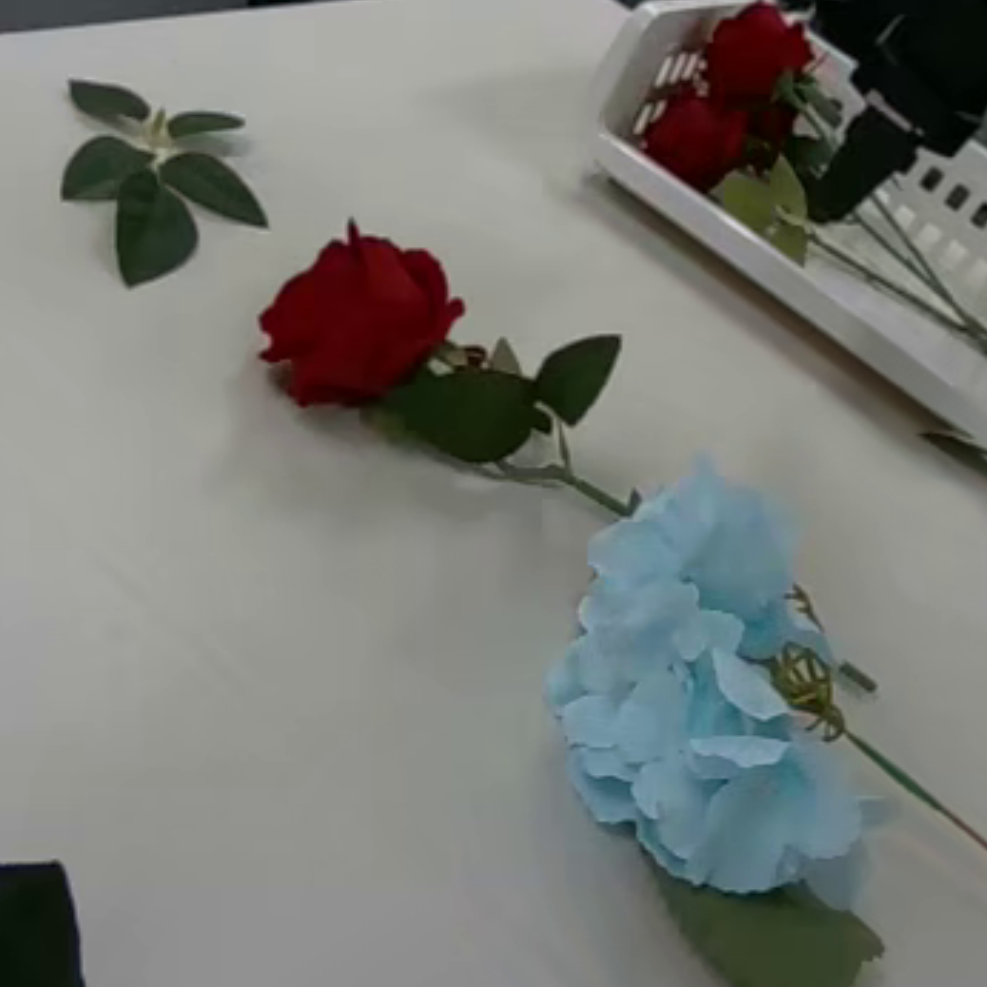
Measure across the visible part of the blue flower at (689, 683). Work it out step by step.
Actual size ≈ 14.0 cm
Opposite edges: (643, 502), (745, 897)
Size in the image = √((745 - 643)² + (897 - 502)²) = 408 px
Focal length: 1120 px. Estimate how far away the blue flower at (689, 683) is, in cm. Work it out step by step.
Distance from the camera = focal length × actual size / size in the image = 1120 × 14.0 / 408 = 38.4 cm
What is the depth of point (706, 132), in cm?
78.3
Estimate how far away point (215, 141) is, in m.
0.598
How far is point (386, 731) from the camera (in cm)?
36.5
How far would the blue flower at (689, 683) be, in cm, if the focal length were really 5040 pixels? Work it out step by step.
Distance from the camera = focal length × actual size / size in the image = 5040 × 14.0 / 408 = 172.9 cm
